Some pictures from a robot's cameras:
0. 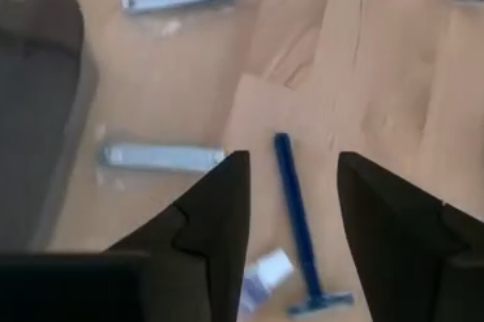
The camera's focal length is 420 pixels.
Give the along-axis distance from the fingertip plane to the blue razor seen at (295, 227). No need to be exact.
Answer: 135 mm.
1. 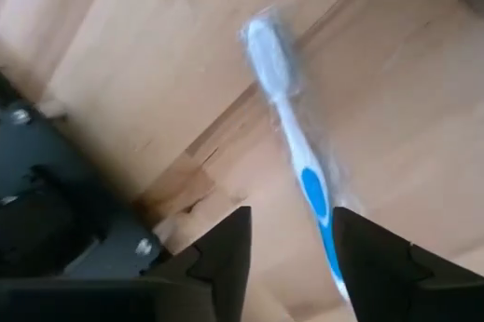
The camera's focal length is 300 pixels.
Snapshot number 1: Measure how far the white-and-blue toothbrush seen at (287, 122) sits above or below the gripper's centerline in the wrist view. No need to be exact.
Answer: Up 25 mm.
